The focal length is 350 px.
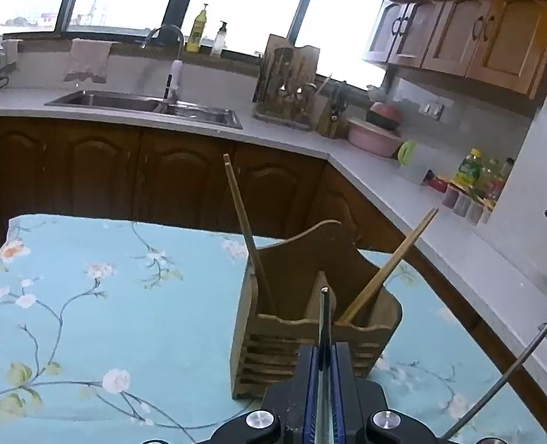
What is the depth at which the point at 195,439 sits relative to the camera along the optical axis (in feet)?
0.881

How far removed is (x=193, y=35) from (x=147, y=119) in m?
0.667

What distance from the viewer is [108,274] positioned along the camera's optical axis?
44.6 centimetres

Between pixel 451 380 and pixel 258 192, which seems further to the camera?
pixel 258 192

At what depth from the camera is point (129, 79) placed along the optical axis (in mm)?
1533

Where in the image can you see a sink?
[145, 103]

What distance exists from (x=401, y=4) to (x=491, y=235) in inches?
50.63

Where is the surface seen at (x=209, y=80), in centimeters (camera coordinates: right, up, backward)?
(-33.2, 71.0, -162.6)

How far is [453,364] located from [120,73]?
1.773m

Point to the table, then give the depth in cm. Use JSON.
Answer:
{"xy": [54, 345], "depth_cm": 31.2}

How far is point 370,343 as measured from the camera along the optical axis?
313mm

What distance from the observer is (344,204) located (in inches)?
45.56

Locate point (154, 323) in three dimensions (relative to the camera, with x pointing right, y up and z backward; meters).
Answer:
(-0.146, -0.118, -0.392)

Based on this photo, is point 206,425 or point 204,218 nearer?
point 206,425

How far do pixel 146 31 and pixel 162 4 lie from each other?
0.172 meters

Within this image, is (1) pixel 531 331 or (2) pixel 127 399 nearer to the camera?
(2) pixel 127 399

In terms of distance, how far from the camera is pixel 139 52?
148.8 centimetres

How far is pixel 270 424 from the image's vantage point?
2.71 inches

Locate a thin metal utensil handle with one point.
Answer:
(322,323)

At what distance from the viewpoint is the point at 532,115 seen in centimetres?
90.5
